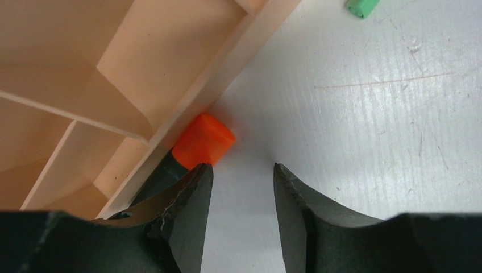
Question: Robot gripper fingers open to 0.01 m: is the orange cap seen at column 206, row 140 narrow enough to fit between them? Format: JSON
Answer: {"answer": false}

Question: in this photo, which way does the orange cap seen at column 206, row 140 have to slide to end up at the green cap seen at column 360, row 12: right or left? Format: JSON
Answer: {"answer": "right"}

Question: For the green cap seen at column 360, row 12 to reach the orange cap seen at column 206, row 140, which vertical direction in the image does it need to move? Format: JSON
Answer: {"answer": "down"}

